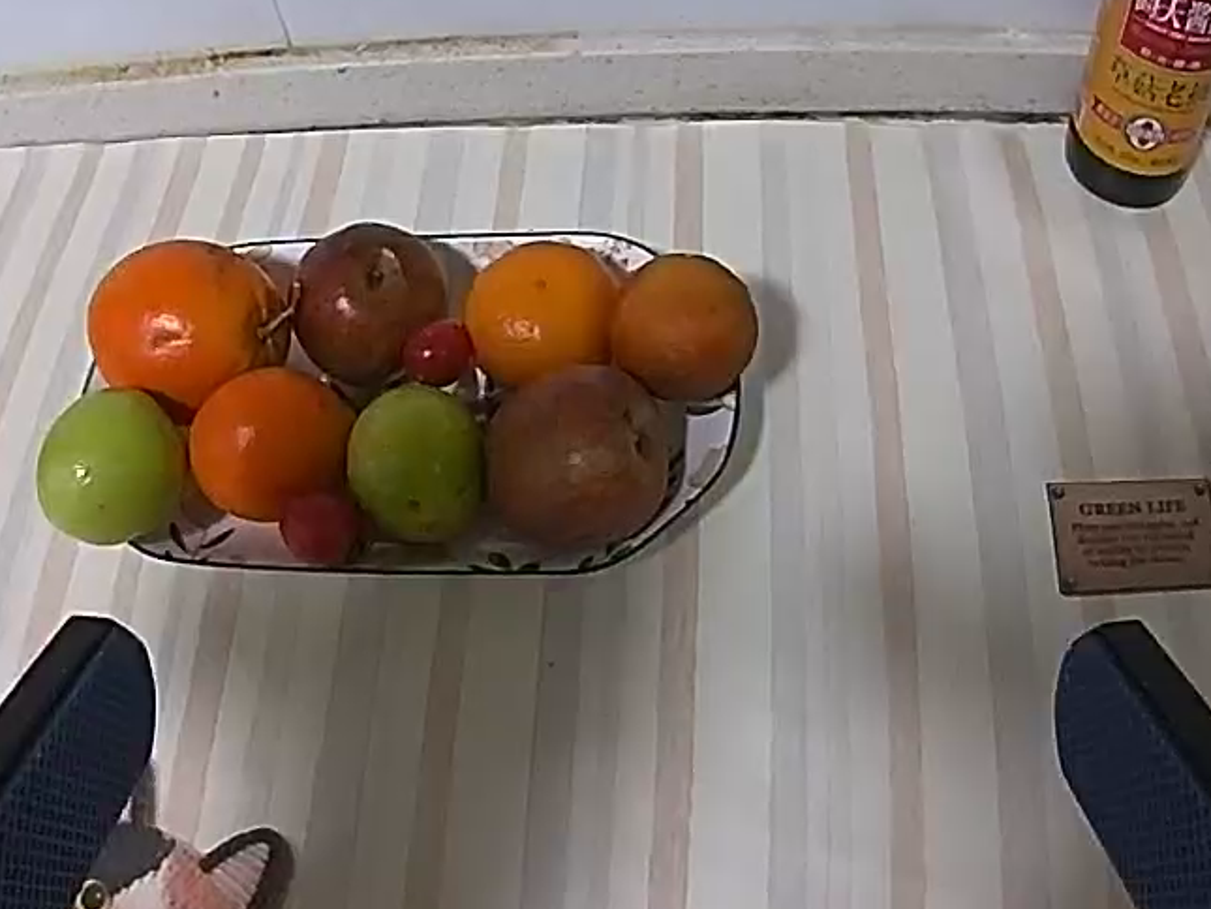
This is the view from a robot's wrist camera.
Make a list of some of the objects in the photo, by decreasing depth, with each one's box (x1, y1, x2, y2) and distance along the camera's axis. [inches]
orange fruit: [462, 240, 620, 387]; 17.1 in
small red fruit: [402, 319, 475, 389]; 17.0 in
white oval plate: [135, 229, 743, 577]; 16.9 in
orange fruit: [86, 240, 285, 419]; 16.5 in
orange fruit: [610, 254, 760, 404]; 16.1 in
orange fruit: [190, 368, 355, 522]; 15.9 in
green apple: [347, 383, 484, 545]; 15.8 in
small red fruit: [280, 490, 364, 567]; 15.5 in
green apple: [36, 389, 188, 545]; 15.3 in

